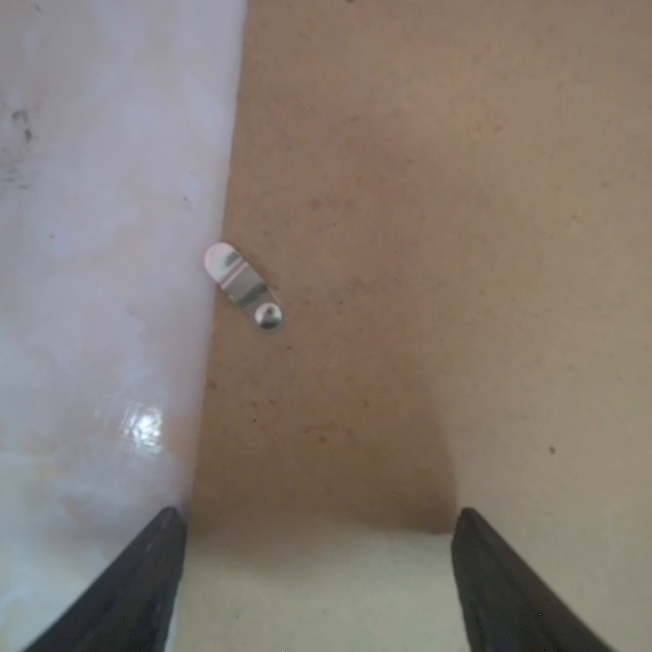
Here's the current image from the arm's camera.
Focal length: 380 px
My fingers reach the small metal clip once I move 16 millimeters to the left, 55 millimeters up and 20 millimeters forward.
